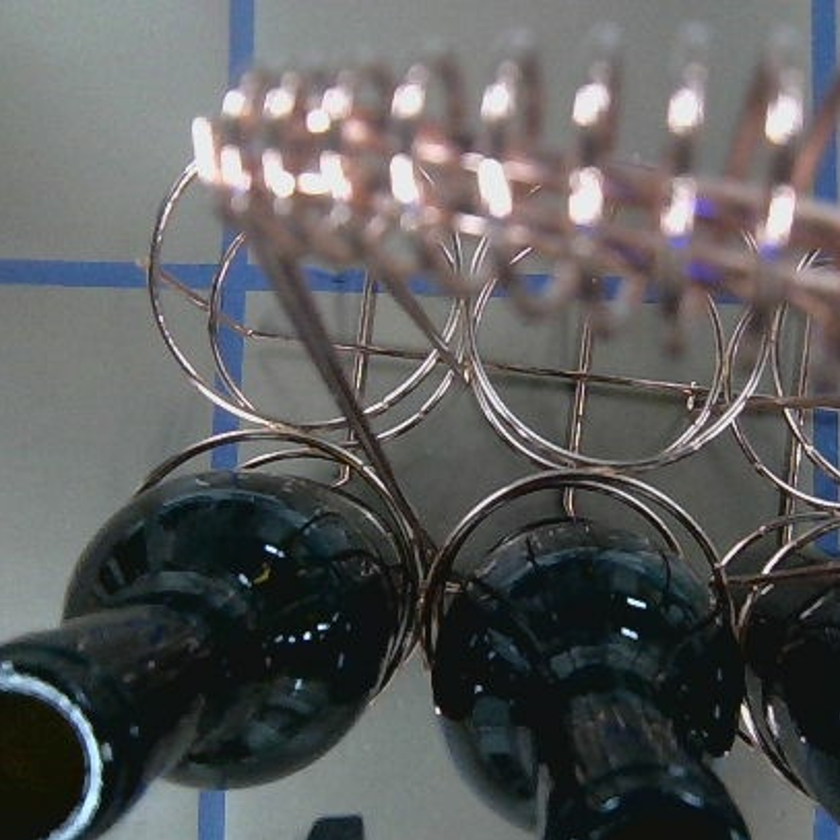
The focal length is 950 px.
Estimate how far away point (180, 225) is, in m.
0.375
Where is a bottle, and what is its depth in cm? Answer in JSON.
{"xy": [589, 665], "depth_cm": 18.7}
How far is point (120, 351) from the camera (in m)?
0.372
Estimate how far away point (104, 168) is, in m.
0.375
